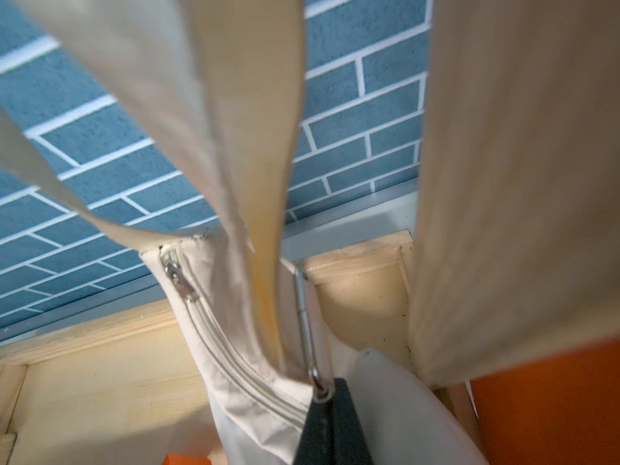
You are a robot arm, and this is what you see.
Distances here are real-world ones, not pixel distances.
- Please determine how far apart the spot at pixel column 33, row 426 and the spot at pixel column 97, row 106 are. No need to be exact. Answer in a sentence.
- They're about 15 inches apart.
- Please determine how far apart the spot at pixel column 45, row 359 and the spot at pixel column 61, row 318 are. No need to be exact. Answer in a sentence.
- They're about 3 inches apart.
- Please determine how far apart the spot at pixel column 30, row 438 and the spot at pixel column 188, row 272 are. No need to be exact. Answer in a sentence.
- They're about 15 inches apart.
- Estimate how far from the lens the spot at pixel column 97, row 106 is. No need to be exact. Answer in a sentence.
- The spot at pixel column 97, row 106 sits about 9 inches away.
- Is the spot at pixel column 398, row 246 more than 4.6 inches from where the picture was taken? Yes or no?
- Yes
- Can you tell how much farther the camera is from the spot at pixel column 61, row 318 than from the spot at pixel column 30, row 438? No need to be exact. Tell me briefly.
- 4 inches, approximately.
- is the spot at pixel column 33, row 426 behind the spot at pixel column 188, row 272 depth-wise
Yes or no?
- Yes
